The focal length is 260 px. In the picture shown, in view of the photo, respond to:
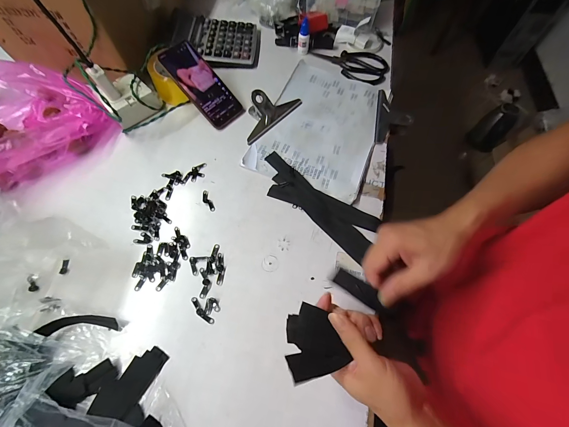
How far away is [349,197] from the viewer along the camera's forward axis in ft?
1.43

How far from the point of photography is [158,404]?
31.7cm

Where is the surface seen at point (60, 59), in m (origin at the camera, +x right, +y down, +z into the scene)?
(-0.449, -0.308, 0.528)

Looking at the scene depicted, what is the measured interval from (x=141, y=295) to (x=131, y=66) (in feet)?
1.95

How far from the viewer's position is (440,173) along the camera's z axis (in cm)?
161.7

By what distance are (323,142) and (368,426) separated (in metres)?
0.43

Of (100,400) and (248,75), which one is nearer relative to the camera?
(100,400)

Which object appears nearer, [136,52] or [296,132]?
[296,132]

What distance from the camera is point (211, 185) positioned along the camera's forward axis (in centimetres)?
46.2

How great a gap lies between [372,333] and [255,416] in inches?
6.61

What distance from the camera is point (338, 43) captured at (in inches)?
25.32

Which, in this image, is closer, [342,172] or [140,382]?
[140,382]

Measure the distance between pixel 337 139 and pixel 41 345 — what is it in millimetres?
523

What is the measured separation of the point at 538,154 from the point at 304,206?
12.03 inches

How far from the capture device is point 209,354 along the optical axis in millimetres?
339

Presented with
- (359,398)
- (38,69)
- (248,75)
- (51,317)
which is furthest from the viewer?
(248,75)

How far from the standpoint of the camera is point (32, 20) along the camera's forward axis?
0.46 m

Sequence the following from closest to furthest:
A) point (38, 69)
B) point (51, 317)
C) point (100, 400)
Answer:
point (100, 400) → point (51, 317) → point (38, 69)

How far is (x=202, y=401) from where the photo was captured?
1.031 feet

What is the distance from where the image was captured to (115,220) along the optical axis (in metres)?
0.42

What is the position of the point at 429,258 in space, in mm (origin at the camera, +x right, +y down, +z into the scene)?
(159, 50, 289)

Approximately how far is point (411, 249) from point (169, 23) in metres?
0.72

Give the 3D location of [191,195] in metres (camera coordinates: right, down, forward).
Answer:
(-0.160, -0.030, 0.451)
